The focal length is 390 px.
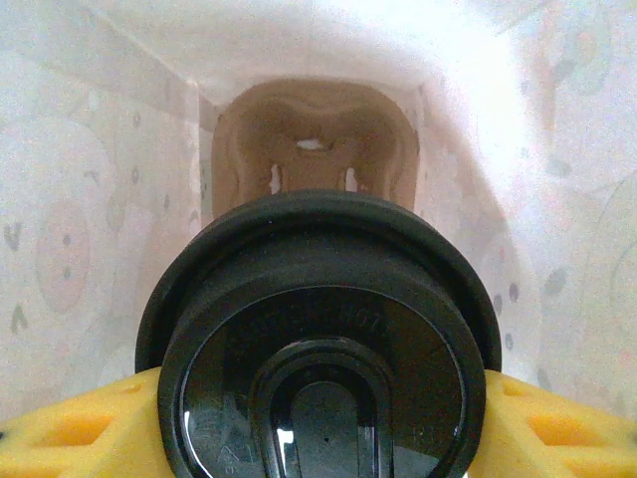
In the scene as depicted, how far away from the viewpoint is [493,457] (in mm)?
77

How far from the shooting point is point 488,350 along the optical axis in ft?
0.303

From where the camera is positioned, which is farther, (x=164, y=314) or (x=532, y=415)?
(x=164, y=314)

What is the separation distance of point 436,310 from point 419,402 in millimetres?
19

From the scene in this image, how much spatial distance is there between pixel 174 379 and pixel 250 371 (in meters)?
0.014

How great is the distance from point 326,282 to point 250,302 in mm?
14

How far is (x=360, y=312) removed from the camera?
0.074 meters

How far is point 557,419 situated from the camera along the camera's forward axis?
0.231 ft

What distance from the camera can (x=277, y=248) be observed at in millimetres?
80

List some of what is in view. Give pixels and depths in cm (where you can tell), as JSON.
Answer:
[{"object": "brown cardboard insert", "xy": [314, 139]}, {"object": "takeout coffee", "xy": [318, 330], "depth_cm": 7.4}]

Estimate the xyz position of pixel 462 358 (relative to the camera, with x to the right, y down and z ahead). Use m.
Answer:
(0.028, 0.022, 0.075)

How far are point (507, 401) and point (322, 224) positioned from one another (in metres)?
0.051

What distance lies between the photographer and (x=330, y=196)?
85 millimetres

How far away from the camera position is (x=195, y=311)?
2.87 inches

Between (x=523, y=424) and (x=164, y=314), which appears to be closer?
(x=523, y=424)

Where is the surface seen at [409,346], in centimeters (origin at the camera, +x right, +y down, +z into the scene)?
(1.7, 2.0, 7.5)

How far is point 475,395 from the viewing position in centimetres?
7.7
